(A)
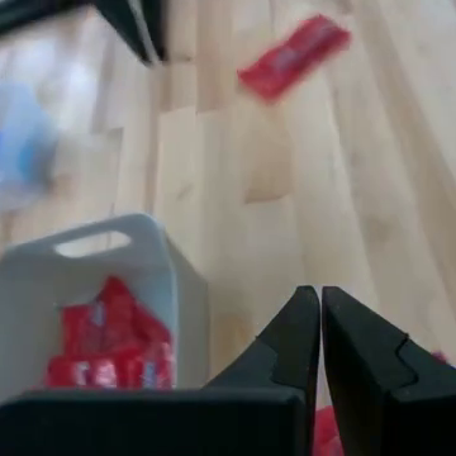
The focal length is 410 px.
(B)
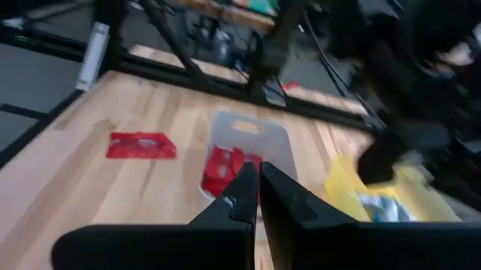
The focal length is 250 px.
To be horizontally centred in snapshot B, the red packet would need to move right.
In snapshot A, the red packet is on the right.
